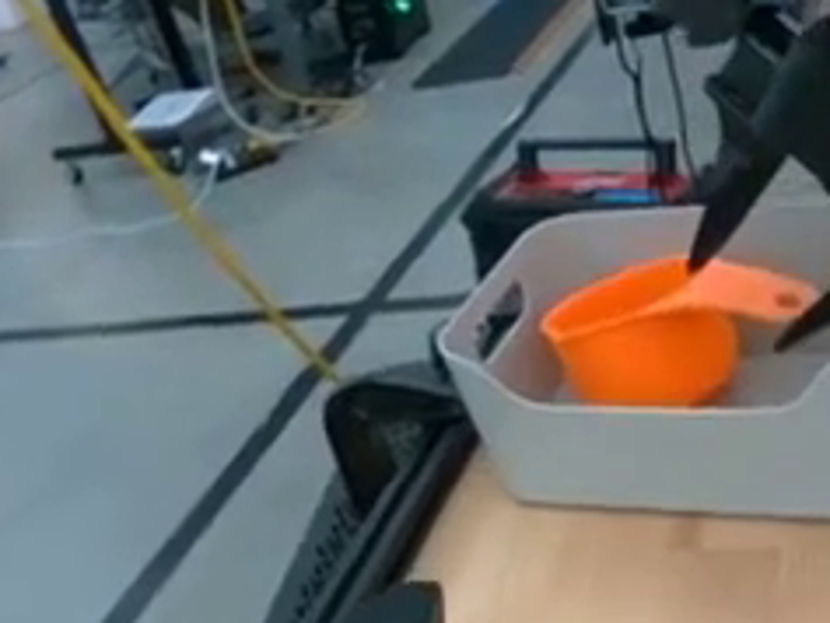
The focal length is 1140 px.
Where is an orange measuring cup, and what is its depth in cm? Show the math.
Location: (639, 334)
Opposite edges: (572, 381), (782, 276)
Apparent span = sqrt((782 - 572)**2 + (381 - 276)**2) = 235 px
Physical span ~ 10.3 cm
Depth = focal length * physical span / apparent span = 1140 * 10.3 / 235 = 50.0 cm
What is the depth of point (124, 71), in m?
4.594
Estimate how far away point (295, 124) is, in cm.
418.8
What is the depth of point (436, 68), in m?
4.490
